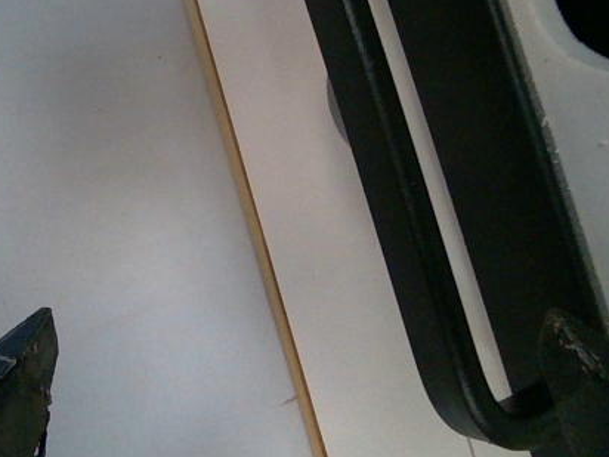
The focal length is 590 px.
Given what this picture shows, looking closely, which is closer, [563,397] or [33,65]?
[563,397]

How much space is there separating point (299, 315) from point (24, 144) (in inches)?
5.48

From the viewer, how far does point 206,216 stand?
273mm

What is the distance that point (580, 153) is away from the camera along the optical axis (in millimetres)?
123

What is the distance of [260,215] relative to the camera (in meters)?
0.27

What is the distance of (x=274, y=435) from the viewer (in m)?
0.28

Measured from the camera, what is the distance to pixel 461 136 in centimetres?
12.7

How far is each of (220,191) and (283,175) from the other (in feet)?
0.17

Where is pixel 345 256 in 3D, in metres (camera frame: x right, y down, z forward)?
(0.014, 0.010, 0.212)

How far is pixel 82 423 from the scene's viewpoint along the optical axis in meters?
0.24

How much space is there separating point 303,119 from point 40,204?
0.12 metres

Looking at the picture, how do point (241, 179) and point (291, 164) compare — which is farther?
point (241, 179)

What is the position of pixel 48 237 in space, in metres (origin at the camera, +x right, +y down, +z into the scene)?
(-0.108, 0.004, 0.239)

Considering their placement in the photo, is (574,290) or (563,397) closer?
(563,397)

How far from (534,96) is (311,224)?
0.374 ft

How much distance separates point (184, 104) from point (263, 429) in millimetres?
156

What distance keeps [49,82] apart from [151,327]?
0.12 metres

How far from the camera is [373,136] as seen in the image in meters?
0.12

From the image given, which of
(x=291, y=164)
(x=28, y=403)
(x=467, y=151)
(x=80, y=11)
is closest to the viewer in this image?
(x=28, y=403)

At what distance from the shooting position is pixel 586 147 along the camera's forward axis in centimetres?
12.2

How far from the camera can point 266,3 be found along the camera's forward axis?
0.21m

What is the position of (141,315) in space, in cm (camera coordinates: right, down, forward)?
(-7.1, 3.8, 25.4)

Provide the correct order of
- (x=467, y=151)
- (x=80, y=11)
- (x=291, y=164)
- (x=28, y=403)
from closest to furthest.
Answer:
(x=28, y=403) → (x=467, y=151) → (x=291, y=164) → (x=80, y=11)
